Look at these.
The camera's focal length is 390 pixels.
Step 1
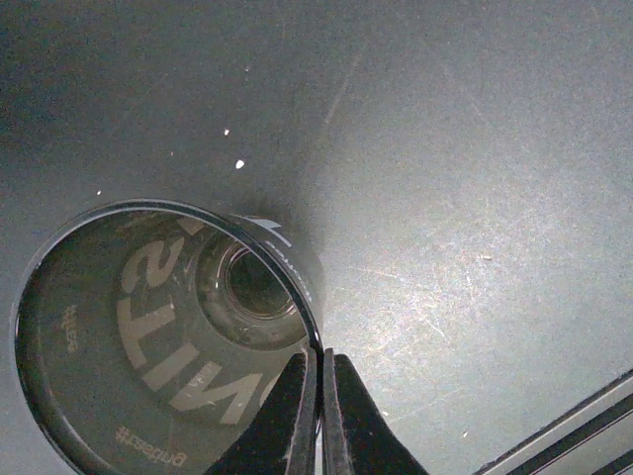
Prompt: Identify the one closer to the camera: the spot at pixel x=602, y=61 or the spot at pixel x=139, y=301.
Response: the spot at pixel x=139, y=301

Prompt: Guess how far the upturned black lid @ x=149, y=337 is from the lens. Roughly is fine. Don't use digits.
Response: fifteen centimetres

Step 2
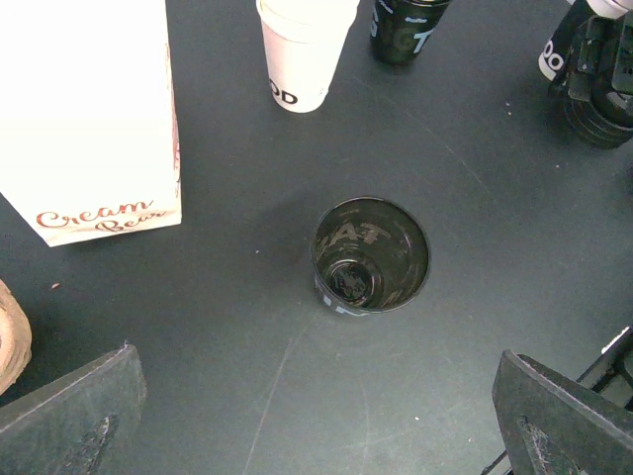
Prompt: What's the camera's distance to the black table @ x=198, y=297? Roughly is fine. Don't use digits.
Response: thirty-four centimetres

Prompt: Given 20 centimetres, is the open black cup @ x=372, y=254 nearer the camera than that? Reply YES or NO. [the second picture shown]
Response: NO

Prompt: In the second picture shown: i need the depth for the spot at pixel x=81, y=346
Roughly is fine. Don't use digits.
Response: thirty-two centimetres

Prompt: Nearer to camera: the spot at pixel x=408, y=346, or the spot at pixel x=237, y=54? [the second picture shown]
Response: the spot at pixel x=408, y=346

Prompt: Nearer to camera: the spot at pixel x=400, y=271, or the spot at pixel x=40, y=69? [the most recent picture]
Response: the spot at pixel x=40, y=69

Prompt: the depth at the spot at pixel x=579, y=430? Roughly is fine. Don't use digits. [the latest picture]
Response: seven centimetres

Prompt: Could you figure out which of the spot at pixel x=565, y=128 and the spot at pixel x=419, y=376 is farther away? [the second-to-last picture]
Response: the spot at pixel x=419, y=376

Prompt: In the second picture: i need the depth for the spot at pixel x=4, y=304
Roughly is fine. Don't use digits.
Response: twenty-seven centimetres

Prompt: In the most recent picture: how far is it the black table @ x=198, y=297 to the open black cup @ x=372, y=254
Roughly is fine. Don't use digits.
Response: sixteen centimetres

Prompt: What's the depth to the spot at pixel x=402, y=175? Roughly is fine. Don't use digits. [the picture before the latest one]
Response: twenty centimetres

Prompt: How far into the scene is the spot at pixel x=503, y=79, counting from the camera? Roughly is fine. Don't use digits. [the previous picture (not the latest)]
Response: eighteen centimetres

